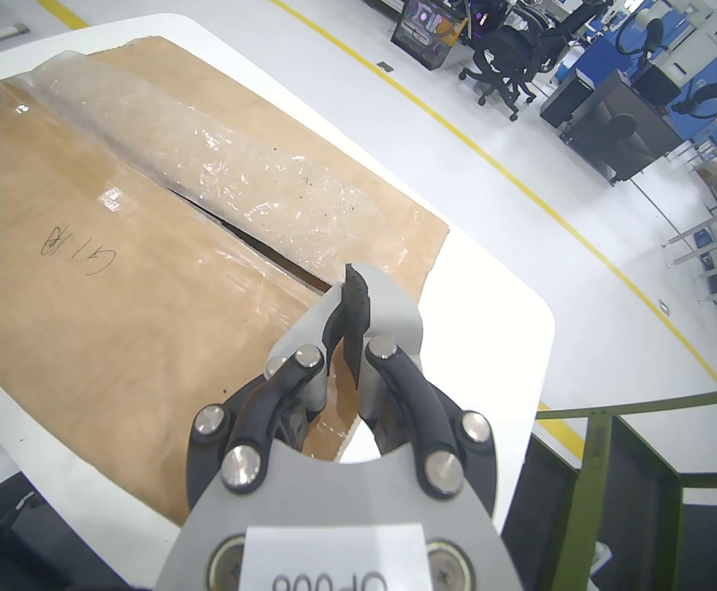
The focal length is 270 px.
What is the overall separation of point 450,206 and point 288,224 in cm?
150.5

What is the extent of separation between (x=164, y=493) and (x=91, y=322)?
8.2 cm

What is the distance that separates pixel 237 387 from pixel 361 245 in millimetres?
111

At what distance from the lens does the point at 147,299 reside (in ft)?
0.429

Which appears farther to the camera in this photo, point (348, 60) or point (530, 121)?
point (530, 121)

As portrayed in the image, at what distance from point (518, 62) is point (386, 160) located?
1773 millimetres

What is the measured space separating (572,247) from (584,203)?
2.343 ft

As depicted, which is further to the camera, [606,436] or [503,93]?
[503,93]

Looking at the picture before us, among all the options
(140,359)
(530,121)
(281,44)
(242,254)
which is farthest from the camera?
(530,121)

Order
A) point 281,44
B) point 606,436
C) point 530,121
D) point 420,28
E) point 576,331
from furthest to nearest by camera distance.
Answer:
point 530,121, point 420,28, point 281,44, point 576,331, point 606,436

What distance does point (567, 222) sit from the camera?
6.080ft

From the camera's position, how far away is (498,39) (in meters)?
2.030

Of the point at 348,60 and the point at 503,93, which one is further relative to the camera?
the point at 503,93

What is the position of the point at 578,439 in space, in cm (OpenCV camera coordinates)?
(104.9, 68.7, 111.1)

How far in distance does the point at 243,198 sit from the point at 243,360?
102mm

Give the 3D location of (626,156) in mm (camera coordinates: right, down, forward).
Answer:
(2691, -1242, 2287)

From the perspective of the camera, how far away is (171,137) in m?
0.175

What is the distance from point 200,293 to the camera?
13.9 cm

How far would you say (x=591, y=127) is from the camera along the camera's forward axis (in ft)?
7.564

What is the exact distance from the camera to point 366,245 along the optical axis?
0.182 m

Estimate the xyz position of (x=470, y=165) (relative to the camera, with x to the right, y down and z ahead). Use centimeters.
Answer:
(82.6, -80.4, 173.4)

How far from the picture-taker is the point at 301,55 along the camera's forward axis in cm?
169.0

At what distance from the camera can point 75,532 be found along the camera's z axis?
186 mm
